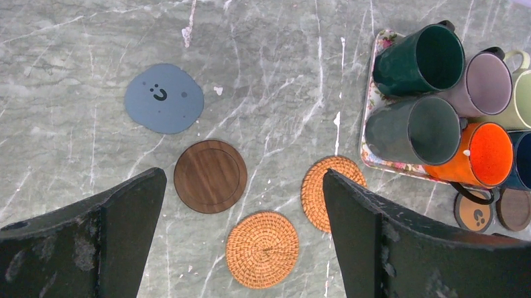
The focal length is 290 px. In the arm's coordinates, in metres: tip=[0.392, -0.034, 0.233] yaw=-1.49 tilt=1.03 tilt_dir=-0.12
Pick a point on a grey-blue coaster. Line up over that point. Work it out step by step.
Grey-blue coaster: pixel (165, 94)
Going straight down, the gripper lands at: (191, 170)
Gap right in the image: about -0.035 m
Gap up in the image: about 0.091 m
Image right, in the arm's axes = (cos(yaw), sin(yaw)) = (cos(-1.49), sin(-1.49)) = (0.081, -0.997)
Image up, in the arm's axes = (-sin(yaw), cos(yaw)) = (0.997, 0.081)
Move = gap right * image right + gap up * image up = -0.035 * (0.081, -0.997) + 0.091 * (0.997, 0.081) = (0.088, 0.042) m
New position = tip + move = (0.392, -0.034) + (0.088, 0.042) = (0.480, 0.008) m
Length of the move = sqrt(0.088^2 + 0.042^2) = 0.098 m
Already lined up (within 0.02 m)? 0.098 >= 0.02, so no
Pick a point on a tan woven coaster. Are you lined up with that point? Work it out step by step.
Tan woven coaster: pixel (261, 249)
Going straight down, the gripper lands at: (191, 170)
Gap right in the image: about 0.093 m
Gap up in the image: about -0.100 m
Image right, in the arm's axes = (cos(yaw), sin(yaw)) = (cos(-1.49), sin(-1.49)) = (0.081, -0.997)
Image up, in the arm's axes = (-sin(yaw), cos(yaw)) = (0.997, 0.081)
Move = gap right * image right + gap up * image up = 0.093 * (0.081, -0.997) + (-0.100) * (0.997, 0.081) = (-0.092, -0.101) m
New position = tip + move = (0.392, -0.034) + (-0.092, -0.101) = (0.300, -0.135) m
Length of the move = sqrt((-0.092)^2 + (-0.101)^2) = 0.137 m
Lined up (within 0.02 m)? 0.137 >= 0.02, so no
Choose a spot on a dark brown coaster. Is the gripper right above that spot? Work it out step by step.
Dark brown coaster: pixel (210, 171)
Going straight down, the gripper lands at: (191, 170)
Gap right in the image: about 0.022 m
Gap up in the image: about 0.000 m
Image right, in the arm's axes = (cos(yaw), sin(yaw)) = (cos(-1.49), sin(-1.49)) = (0.081, -0.997)
Image up, in the arm's axes = (-sin(yaw), cos(yaw)) = (0.997, 0.081)
Move = gap right * image right + gap up * image up = 0.022 * (0.081, -0.997) + 0.000 * (0.997, 0.081) = (0.002, -0.022) m
New position = tip + move = (0.392, -0.034) + (0.002, -0.022) = (0.394, -0.056) m
Length of the move = sqrt(0.002^2 + (-0.022)^2) = 0.022 m
Lined up (within 0.02 m)? 0.022 >= 0.02, so no
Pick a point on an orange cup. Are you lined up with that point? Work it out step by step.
Orange cup: pixel (479, 167)
Going straight down, the gripper lands at: (191, 170)
Gap right in the image: about 0.396 m
Gap up in the image: about 0.010 m
Image right, in the arm's axes = (cos(yaw), sin(yaw)) = (cos(-1.49), sin(-1.49)) = (0.081, -0.997)
Image up, in the arm's axes = (-sin(yaw), cos(yaw)) = (0.997, 0.081)
Move = gap right * image right + gap up * image up = 0.396 * (0.081, -0.997) + 0.010 * (0.997, 0.081) = (0.042, -0.394) m
New position = tip + move = (0.392, -0.034) + (0.042, -0.394) = (0.434, -0.428) m
Length of the move = sqrt(0.042^2 + (-0.394)^2) = 0.396 m
Lined up (within 0.02 m)? 0.396 >= 0.02, so no
